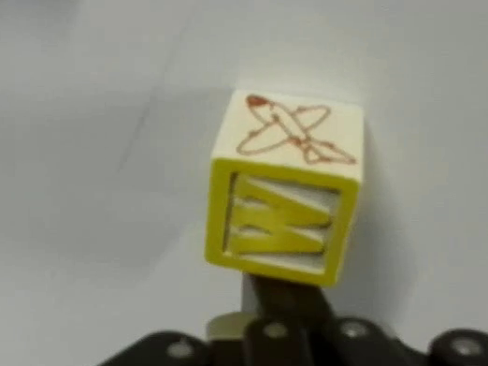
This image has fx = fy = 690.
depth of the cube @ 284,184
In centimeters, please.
About 14.5 cm
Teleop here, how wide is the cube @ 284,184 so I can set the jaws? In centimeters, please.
About 3.1 cm
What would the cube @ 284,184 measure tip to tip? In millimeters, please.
About 44 mm
